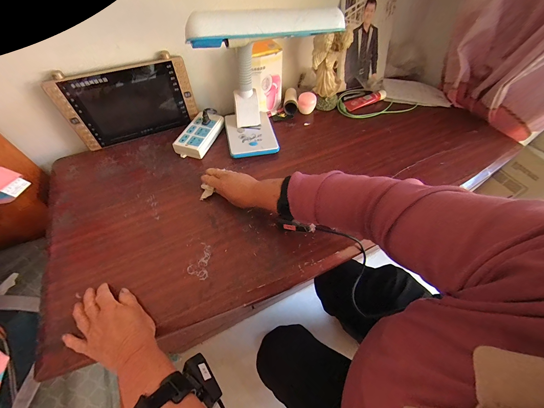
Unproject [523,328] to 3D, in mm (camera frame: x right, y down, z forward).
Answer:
(177, 88, 163)

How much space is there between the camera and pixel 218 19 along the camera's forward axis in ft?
1.016

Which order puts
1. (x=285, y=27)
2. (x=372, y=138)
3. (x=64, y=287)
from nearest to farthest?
1. (x=285, y=27)
2. (x=64, y=287)
3. (x=372, y=138)

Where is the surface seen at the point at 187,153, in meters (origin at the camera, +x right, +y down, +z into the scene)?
(-0.219, -0.132, 0.601)

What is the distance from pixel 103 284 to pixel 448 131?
907mm

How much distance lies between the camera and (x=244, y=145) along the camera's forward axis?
0.612 meters

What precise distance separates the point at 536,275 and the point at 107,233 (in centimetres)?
60.9

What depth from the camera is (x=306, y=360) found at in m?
0.550

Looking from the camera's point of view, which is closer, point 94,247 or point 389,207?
point 389,207

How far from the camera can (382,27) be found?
2.416 feet

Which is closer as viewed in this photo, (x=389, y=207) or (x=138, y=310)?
(x=389, y=207)

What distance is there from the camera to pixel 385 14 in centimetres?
72.7

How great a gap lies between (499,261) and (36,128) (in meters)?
0.884

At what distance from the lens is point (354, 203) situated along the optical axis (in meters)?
0.334

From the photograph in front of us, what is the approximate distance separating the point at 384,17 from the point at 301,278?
2.751ft

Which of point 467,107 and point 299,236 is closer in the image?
point 299,236

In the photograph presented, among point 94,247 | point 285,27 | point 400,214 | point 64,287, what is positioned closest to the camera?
point 400,214

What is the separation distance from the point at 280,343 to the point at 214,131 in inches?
22.35

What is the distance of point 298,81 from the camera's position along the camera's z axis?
79.8 cm

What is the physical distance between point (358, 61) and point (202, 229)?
2.389 feet

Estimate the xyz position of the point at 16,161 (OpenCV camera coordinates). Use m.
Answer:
(-0.596, -0.099, 0.542)

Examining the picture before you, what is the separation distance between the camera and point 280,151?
2.063ft

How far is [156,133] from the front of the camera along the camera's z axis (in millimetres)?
660
